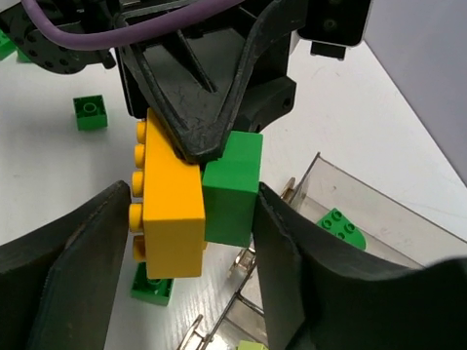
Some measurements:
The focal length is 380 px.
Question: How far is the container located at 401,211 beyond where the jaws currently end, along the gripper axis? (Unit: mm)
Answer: Close to 93 millimetres.

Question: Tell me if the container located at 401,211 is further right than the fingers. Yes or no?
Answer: Yes.

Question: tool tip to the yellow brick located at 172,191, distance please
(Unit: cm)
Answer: It's 2.3 centimetres.

